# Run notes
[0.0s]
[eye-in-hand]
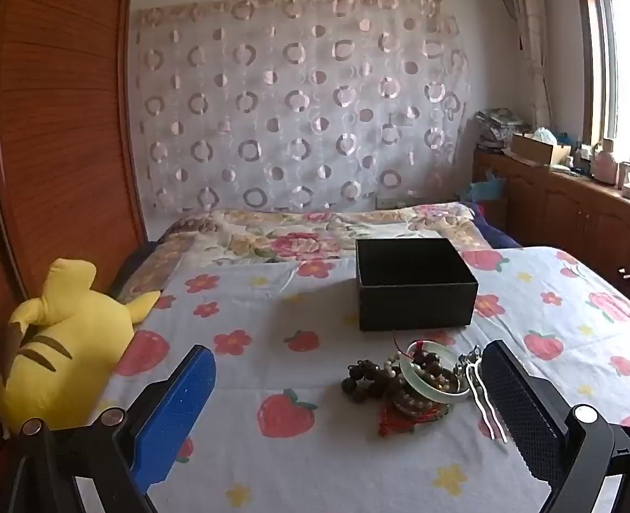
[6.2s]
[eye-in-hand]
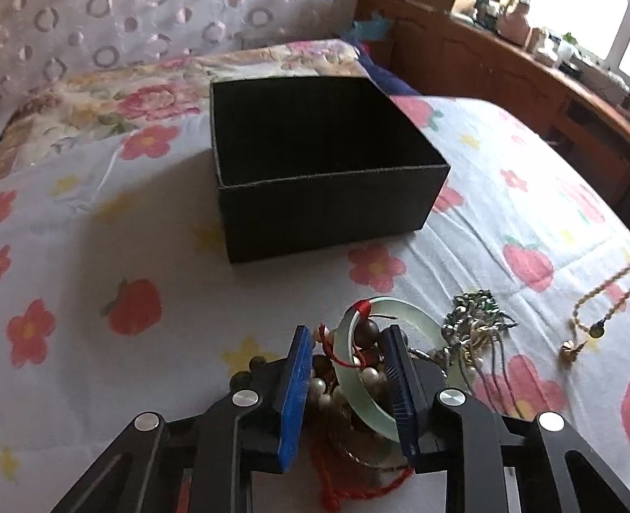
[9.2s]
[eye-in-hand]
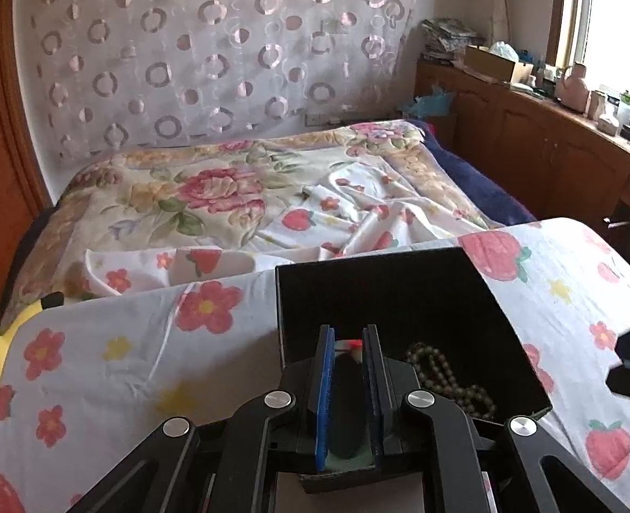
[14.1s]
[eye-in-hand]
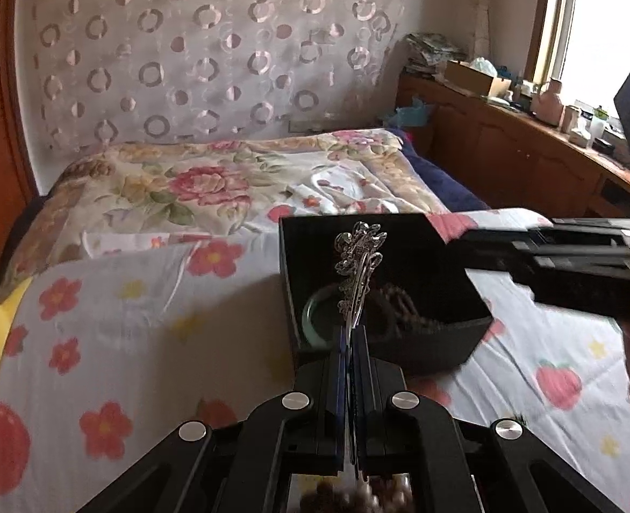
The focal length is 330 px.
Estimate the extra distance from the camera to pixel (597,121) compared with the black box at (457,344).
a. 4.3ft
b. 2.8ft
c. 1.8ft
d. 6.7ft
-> b
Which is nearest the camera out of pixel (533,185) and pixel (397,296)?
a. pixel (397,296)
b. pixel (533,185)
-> a
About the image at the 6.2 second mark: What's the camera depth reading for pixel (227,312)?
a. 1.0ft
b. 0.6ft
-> b
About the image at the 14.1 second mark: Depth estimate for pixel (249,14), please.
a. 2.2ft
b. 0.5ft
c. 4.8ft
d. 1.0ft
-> c
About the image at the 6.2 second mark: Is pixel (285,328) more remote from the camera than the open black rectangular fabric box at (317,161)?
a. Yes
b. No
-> b
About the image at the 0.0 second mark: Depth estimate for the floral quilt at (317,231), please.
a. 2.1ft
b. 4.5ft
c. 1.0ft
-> b
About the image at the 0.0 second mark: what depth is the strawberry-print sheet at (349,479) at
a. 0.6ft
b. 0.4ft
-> a
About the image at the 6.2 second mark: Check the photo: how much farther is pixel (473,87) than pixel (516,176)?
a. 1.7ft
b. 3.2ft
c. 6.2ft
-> b
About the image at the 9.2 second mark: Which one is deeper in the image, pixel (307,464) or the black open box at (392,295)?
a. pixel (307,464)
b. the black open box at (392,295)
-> b
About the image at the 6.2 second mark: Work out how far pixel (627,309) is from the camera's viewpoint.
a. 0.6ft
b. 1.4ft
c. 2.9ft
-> a
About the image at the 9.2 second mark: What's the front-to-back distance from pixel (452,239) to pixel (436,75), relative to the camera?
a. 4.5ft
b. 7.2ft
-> a
